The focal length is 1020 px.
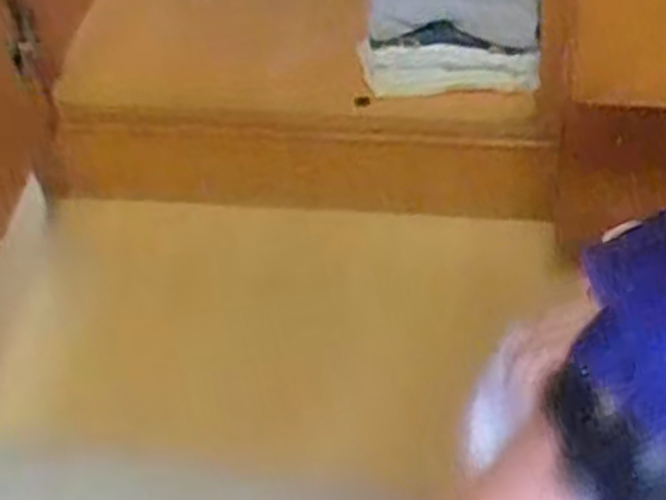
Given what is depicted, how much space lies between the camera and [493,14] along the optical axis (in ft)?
3.495

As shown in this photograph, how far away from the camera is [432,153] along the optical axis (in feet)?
3.666

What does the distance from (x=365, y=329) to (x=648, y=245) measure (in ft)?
2.722

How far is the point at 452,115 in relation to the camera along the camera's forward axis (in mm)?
1102

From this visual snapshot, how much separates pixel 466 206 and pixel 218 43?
1.522ft

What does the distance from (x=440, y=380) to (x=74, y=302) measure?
40.0cm

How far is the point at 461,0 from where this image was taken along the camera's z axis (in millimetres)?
1072

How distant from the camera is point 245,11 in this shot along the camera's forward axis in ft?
4.485

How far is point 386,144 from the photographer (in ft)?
3.661

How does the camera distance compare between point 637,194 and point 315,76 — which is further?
point 315,76

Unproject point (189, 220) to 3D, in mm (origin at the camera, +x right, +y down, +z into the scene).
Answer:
(-148, -31, 1147)

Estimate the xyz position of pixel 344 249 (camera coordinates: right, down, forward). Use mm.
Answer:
(16, 0, 1161)

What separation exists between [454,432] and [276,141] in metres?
0.383

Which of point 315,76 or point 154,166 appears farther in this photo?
point 315,76

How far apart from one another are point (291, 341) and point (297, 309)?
3.7cm

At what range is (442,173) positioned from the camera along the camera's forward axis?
112.9 cm

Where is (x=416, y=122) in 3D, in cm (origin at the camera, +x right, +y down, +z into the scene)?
(9.1, -13.6, 110.4)

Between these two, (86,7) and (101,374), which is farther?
(86,7)

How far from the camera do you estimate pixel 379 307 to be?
1173 mm

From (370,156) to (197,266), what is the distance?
0.720 ft

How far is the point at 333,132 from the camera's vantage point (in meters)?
1.109
